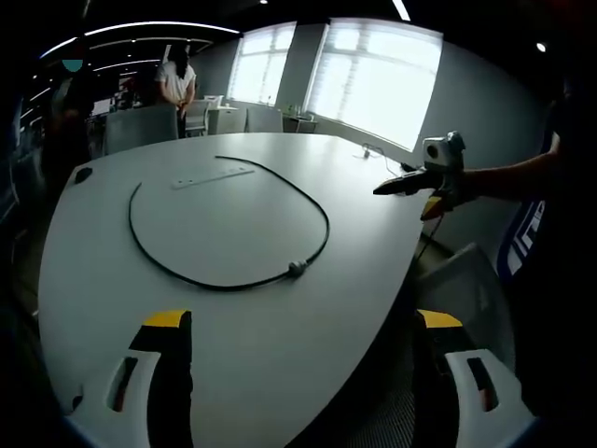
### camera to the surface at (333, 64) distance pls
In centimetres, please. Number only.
211.9

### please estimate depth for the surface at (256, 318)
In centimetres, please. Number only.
24.7

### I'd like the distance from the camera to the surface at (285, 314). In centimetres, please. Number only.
26.6

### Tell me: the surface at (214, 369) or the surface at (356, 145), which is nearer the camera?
surface at (214, 369)

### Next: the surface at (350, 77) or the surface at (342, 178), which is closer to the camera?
surface at (342, 178)

